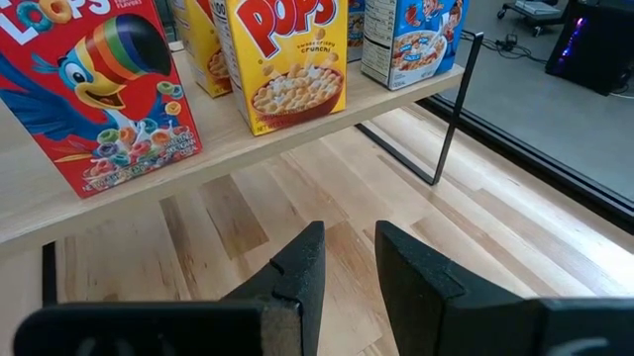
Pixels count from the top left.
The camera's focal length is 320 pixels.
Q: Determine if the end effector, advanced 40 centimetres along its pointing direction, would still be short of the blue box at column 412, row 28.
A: no
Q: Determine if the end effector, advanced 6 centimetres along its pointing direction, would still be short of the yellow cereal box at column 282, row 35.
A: yes
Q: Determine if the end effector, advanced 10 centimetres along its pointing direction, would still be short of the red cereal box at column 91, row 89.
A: no
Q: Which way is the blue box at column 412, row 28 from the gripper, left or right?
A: right
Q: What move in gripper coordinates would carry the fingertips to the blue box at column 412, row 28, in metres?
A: right by 0.055 metres / up by 0.076 metres / forward by 0.163 metres
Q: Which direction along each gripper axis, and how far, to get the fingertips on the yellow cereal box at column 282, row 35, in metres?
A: left by 0.034 metres / up by 0.068 metres / forward by 0.107 metres
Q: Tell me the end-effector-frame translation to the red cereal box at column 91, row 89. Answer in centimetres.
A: left by 12.2 centimetres / up by 4.2 centimetres / forward by 6.2 centimetres
